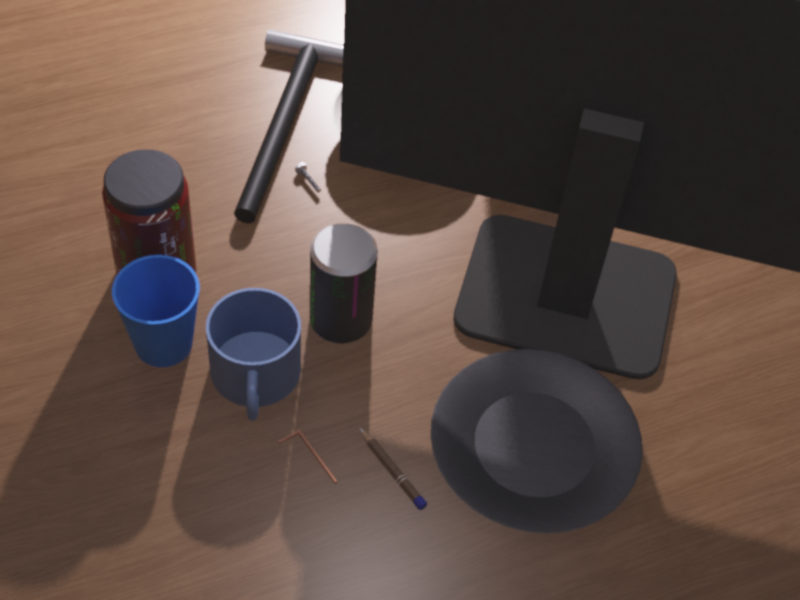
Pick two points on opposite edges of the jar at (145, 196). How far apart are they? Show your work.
Actual span ≈ 10.4 cm
Opposite edges: (141, 149), (151, 255)
Span in pixels = √((151 − 141)² + (255 − 149)²) = 106 px
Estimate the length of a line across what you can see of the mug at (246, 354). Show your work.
Actual span ≈ 8.8 cm
Opposite edges: (208, 354), (300, 354)
Span in pixels = 300 − 208 = 92 px
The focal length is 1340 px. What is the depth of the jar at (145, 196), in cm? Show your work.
Depth = focal length × actual span ÷ span in pixels = 1340 × 10.4 ÷ 106 = 131.5 cm
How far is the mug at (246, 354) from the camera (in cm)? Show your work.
Depth = focal length × actual span ÷ span in pixels = 1340 × 8.8 ÷ 92 = 128.2 cm
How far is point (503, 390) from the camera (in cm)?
135.3
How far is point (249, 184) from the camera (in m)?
1.474
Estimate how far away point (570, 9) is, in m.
1.133
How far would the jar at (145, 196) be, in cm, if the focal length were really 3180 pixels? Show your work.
Depth = focal length × actual span ÷ span in pixels = 3180 × 10.4 ÷ 106 = 312.0 cm
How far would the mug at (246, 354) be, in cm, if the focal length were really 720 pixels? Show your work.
Depth = focal length × actual span ÷ span in pixels = 720 × 8.8 ÷ 92 = 68.9 cm
